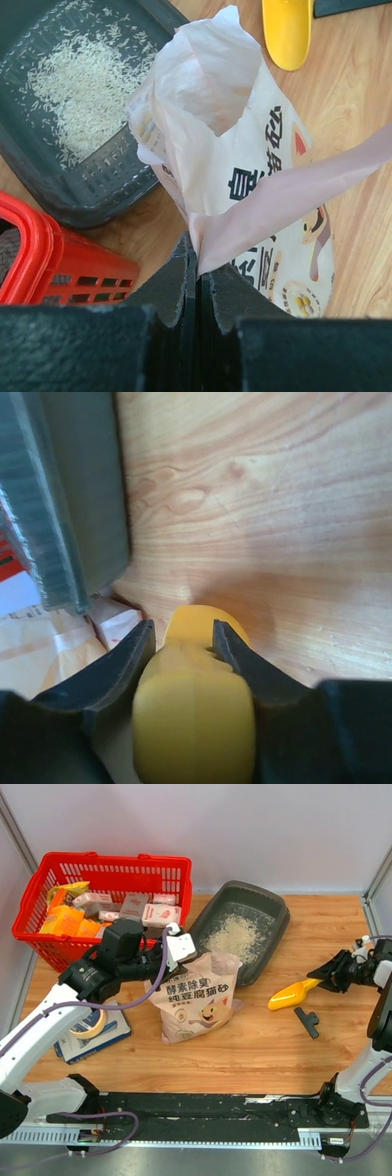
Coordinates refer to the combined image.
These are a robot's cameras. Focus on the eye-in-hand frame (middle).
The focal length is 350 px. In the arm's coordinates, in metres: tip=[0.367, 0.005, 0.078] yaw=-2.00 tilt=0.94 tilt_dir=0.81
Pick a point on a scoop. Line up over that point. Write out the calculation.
Scoop: at (195, 706)
Going straight down, the gripper lands at: (273, 575)
Offset right in the image ≈ 0.060 m, ignoring height (the point only appears left of the landing spot because of the viewpoint)
Offset up in the image ≈ 0.039 m, ignoring height (the point only appears below the landing spot because of the viewpoint)
Image right, in the arm's axes = (cos(yaw), sin(yaw)) = (cos(-2.00), sin(-2.00)) = (-0.416, -0.909)
Image up, in the arm's axes = (-sin(yaw), cos(yaw)) = (0.909, -0.416)
Move = offset right · image right + offset up · image up = 0.060 · (-0.416, -0.909) + 0.039 · (0.909, -0.416) = (0.010, -0.071) m
Target = tip + move = (0.367, 0.005) + (0.010, -0.071) = (0.377, -0.066) m
Length of the move = √(0.010² + (-0.071)²) = 0.072 m
Lined up already (within 0.02 m)? 0.072 ≥ 0.02, so no
